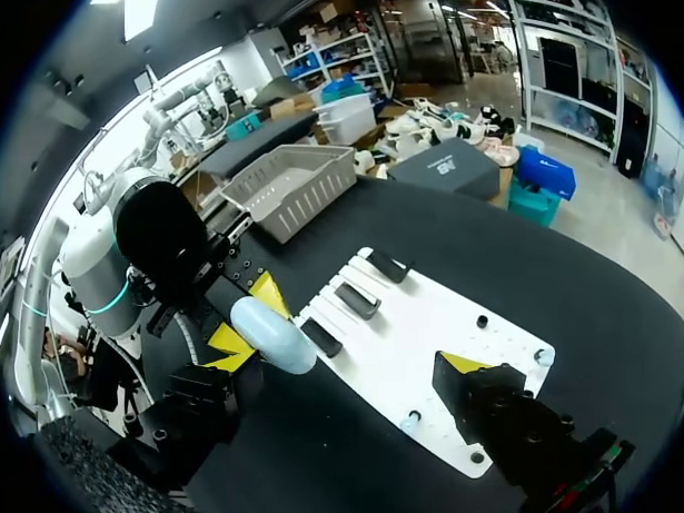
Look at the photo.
The spot at pixel column 157, row 289 and the spot at pixel column 354, row 390: which is further from the camera?

spot at pixel column 354, row 390

Judging from the image, how far is the spot at pixel column 240, row 284 from the spot at pixel column 290, row 198? Use centimetres. Number only.

28

Which is the more faraway one, the spot at pixel column 240, row 284 or the spot at pixel column 283, row 321?

spot at pixel column 240, row 284

depth of the spot at pixel column 290, row 198
Use centimetres. Number only.

41

Can you tell how far the spot at pixel column 245, row 139 is from the camera? Use centimetres. Number only.

159

The spot at pixel column 444, row 428 closer than 37cm to the lens?

Yes.

What's the length of the vector from the spot at pixel column 283, row 321 to the spot at pixel column 444, row 428? Use centimetres. Number only.

19

